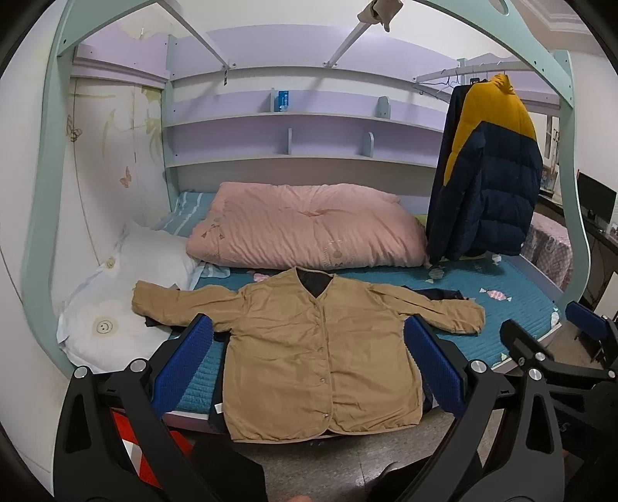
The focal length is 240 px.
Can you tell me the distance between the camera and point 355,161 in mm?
1319

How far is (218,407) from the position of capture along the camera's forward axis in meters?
0.445

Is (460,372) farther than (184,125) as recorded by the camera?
No

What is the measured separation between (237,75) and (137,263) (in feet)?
3.715

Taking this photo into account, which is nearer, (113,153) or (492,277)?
(113,153)

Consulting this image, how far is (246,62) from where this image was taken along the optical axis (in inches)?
39.87

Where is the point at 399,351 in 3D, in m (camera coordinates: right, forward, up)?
(0.245, 0.565, -0.276)

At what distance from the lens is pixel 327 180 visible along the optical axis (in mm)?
1372

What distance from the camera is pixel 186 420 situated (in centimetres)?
43.8

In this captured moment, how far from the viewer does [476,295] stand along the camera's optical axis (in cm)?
81.9

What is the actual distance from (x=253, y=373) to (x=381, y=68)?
162.7 centimetres

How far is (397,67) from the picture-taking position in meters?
1.090

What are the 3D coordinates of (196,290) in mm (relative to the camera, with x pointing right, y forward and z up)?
(-366, 717, -138)

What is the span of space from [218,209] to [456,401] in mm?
1110

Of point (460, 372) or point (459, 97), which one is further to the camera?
point (459, 97)

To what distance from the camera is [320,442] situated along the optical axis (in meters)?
0.434

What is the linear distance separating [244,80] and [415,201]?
1331 millimetres
